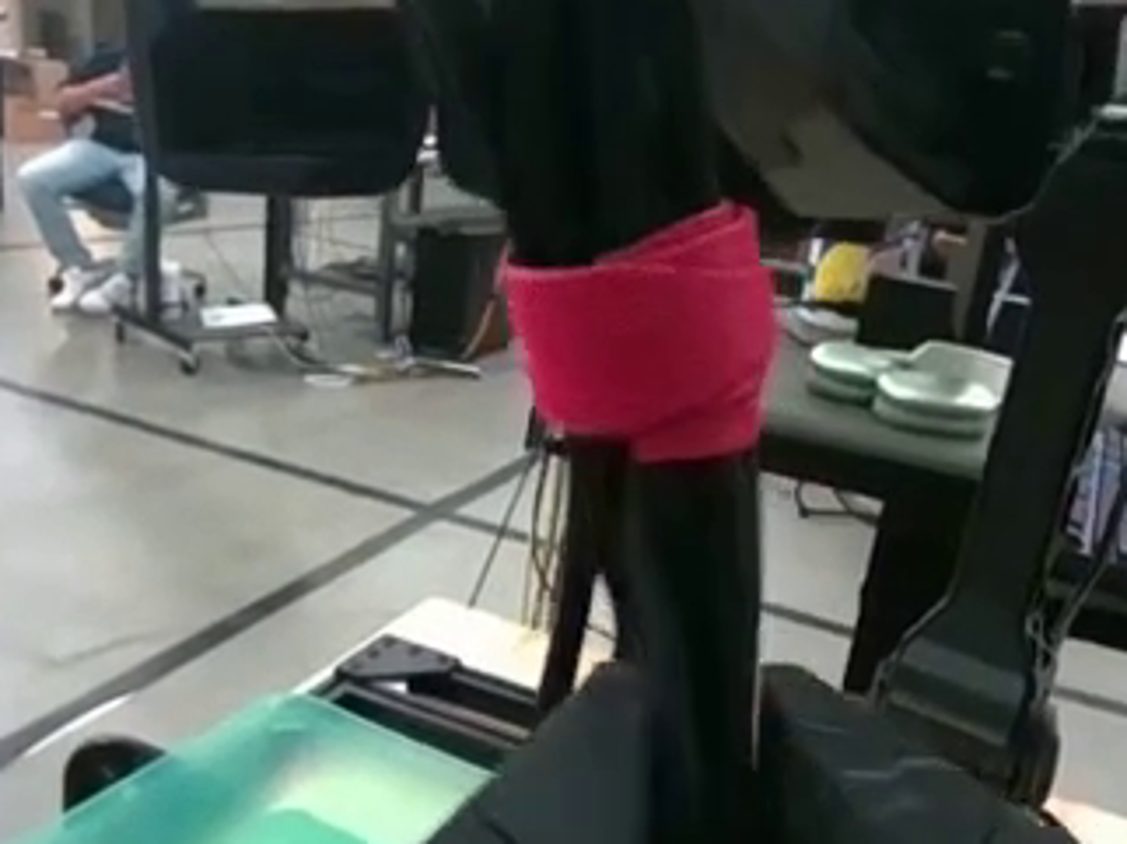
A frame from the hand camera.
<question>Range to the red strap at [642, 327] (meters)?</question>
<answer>Roughly 0.085 m from the viewpoint.</answer>
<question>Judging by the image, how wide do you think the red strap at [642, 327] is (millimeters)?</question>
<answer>I'd put it at 20 mm.</answer>
